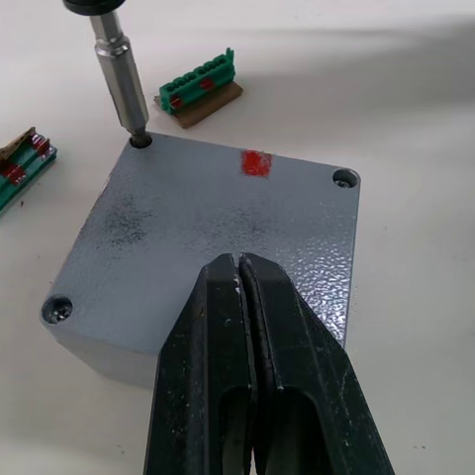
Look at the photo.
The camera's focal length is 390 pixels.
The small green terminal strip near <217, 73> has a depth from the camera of 8.0 in.
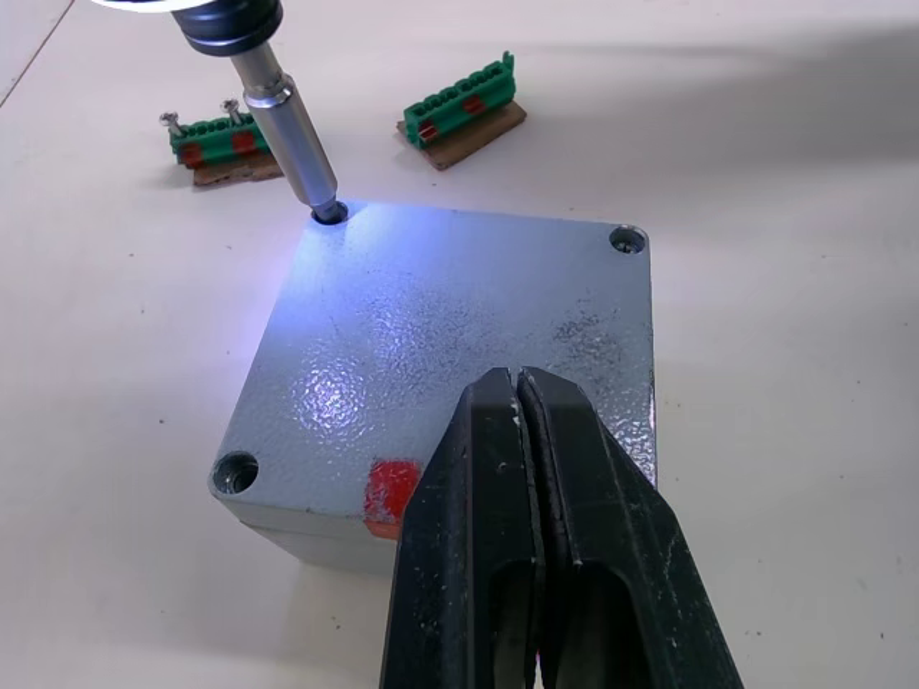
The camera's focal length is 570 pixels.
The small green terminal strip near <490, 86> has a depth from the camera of 7.9 in.
